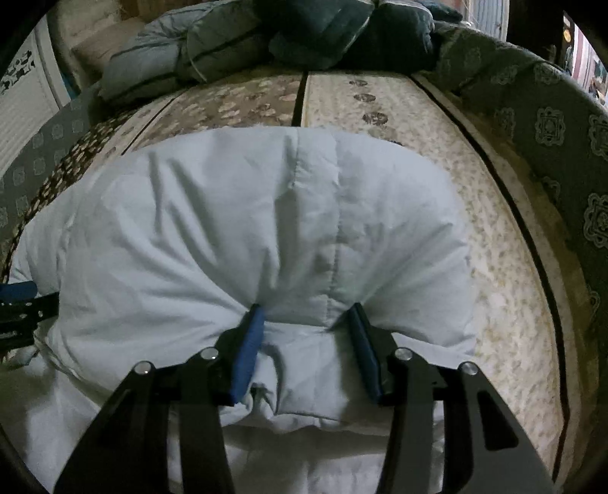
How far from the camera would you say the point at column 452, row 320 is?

0.096 m

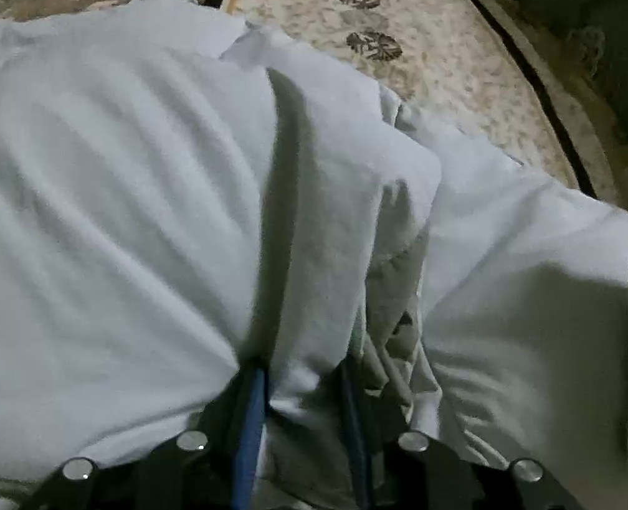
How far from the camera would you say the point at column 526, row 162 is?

0.242 m

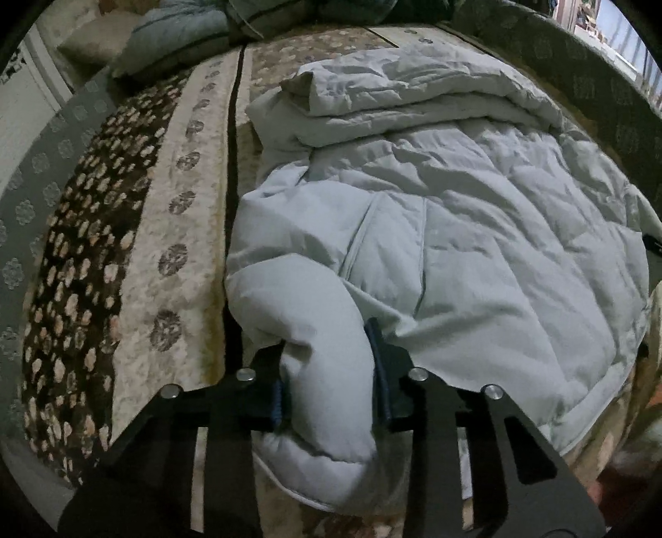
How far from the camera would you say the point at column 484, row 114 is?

0.246 m

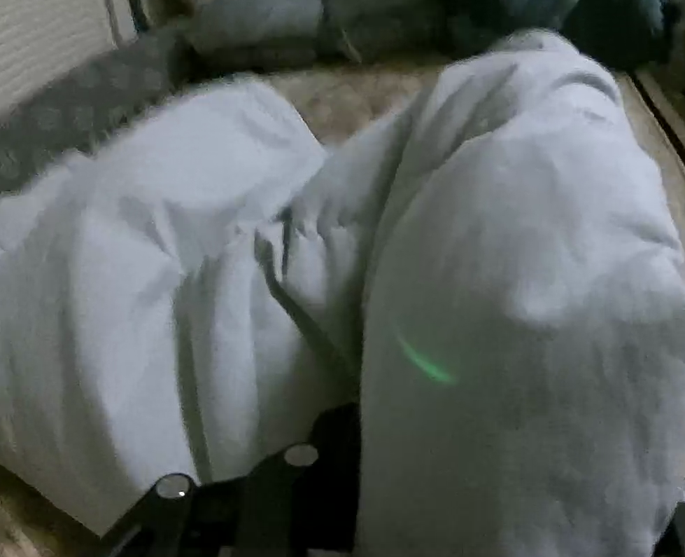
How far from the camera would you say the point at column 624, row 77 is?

0.682 m

